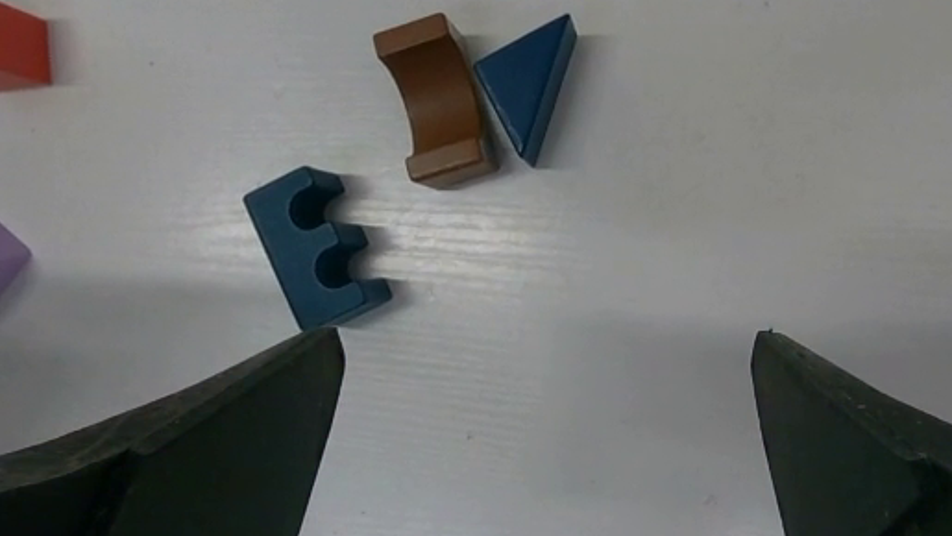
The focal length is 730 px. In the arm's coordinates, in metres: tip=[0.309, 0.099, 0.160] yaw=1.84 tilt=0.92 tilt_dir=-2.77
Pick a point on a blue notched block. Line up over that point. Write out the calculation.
Blue notched block: pixel (309, 250)
Spot straight below the gripper: (604, 317)
Offset right in the image ≈ -0.110 m
Offset up in the image ≈ 0.026 m
Image right, in the arm's axes = (cos(yaw), sin(yaw)) = (cos(1.84), sin(1.84)) = (-0.266, 0.964)
Image up, in the arm's axes = (-sin(yaw), cos(yaw)) = (-0.964, -0.266)
Move = offset right × image right + offset up × image up = -0.110 × (-0.266, 0.964) + 0.026 × (-0.964, -0.266) = (0.004, -0.113) m
New position = tip + move = (0.309, 0.099) + (0.004, -0.113) = (0.313, -0.014) m
Length of the move = √(0.004² + (-0.113)²) = 0.113 m
Already lined up (within 0.02 m)? 0.113 ≥ 0.02, so no
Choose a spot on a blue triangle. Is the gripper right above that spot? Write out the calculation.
Blue triangle: pixel (524, 74)
Spot straight below the gripper: (604, 317)
Offset right in the image ≈ -0.027 m
Offset up in the image ≈ 0.090 m
Image right, in the arm's axes = (cos(yaw), sin(yaw)) = (cos(1.84), sin(1.84)) = (-0.266, 0.964)
Image up, in the arm's axes = (-sin(yaw), cos(yaw)) = (-0.964, -0.266)
Move = offset right × image right + offset up × image up = -0.027 × (-0.266, 0.964) + 0.090 × (-0.964, -0.266) = (-0.080, -0.050) m
New position = tip + move = (0.309, 0.099) + (-0.080, -0.050) = (0.229, 0.049) m
Length of the move = √((-0.080)² + (-0.050)²) = 0.094 m
Lined up (within 0.02 m)? 0.094 ≥ 0.02, so no
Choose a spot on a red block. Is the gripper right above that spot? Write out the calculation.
Red block: pixel (6, 39)
Spot straight below the gripper: (604, 317)
Offset right in the image ≈ -0.248 m
Offset up in the image ≈ 0.114 m
Image right, in the arm's axes = (cos(yaw), sin(yaw)) = (cos(1.84), sin(1.84)) = (-0.266, 0.964)
Image up, in the arm's axes = (-sin(yaw), cos(yaw)) = (-0.964, -0.266)
Move = offset right × image right + offset up × image up = -0.248 × (-0.266, 0.964) + 0.114 × (-0.964, -0.266) = (-0.044, -0.269) m
New position = tip + move = (0.309, 0.099) + (-0.044, -0.269) = (0.265, -0.170) m
Length of the move = √((-0.044)² + (-0.269)²) = 0.273 m
Lined up (within 0.02 m)? 0.273 ≥ 0.02, so no
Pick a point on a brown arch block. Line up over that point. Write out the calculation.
Brown arch block: pixel (420, 52)
Spot straight below the gripper: (604, 317)
Offset right in the image ≈ -0.068 m
Offset up in the image ≈ 0.102 m
Image right, in the arm's axes = (cos(yaw), sin(yaw)) = (cos(1.84), sin(1.84)) = (-0.266, 0.964)
Image up, in the arm's axes = (-sin(yaw), cos(yaw)) = (-0.964, -0.266)
Move = offset right × image right + offset up × image up = -0.068 × (-0.266, 0.964) + 0.102 × (-0.964, -0.266) = (-0.080, -0.093) m
New position = tip + move = (0.309, 0.099) + (-0.080, -0.093) = (0.229, 0.006) m
Length of the move = √((-0.080)² + (-0.093)²) = 0.123 m
Already lined up (within 0.02 m)? 0.123 ≥ 0.02, so no
